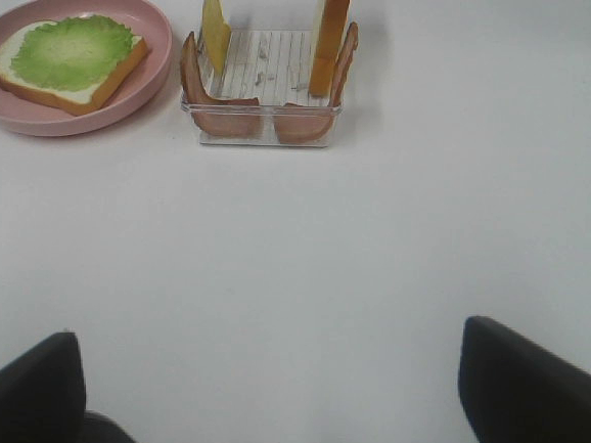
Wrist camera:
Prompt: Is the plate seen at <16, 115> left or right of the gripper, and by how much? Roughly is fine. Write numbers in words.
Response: Left by twenty-two centimetres.

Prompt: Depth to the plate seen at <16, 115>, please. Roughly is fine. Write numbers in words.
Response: Forty-seven centimetres.

